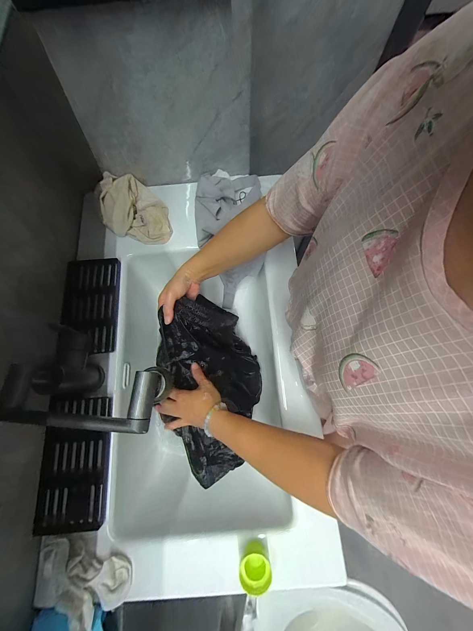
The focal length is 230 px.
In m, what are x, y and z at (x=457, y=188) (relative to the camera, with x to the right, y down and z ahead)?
(0.140, -0.080, 0.144)

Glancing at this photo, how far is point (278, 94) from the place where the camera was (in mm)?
473

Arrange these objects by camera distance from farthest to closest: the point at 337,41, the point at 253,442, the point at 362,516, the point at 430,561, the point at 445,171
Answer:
the point at 337,41
the point at 253,442
the point at 362,516
the point at 430,561
the point at 445,171

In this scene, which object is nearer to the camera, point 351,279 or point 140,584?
point 351,279

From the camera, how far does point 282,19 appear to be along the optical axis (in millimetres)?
364

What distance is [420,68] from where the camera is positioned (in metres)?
0.17

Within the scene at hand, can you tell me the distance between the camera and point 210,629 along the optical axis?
0.53m

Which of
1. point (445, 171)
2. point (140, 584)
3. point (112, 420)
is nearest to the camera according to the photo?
point (445, 171)

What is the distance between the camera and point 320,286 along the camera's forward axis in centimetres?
23.6

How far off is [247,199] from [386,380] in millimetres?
465

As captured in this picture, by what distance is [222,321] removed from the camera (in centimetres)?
48.2

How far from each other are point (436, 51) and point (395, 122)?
0.04 metres

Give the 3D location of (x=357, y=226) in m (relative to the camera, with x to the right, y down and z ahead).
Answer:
(0.106, -0.078, 0.198)

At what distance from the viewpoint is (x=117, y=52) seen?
32.0cm

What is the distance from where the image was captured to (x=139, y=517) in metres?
0.41

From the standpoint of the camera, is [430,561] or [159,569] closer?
[430,561]

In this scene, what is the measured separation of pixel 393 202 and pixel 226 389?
425 mm

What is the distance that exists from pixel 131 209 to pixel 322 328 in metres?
0.49

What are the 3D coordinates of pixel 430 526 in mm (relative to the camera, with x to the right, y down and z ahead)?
(140, 152, 163)

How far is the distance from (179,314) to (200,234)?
0.591ft

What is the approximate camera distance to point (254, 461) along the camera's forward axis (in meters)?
0.31

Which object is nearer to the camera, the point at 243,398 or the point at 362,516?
the point at 362,516

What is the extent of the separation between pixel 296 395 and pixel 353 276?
11.73 inches
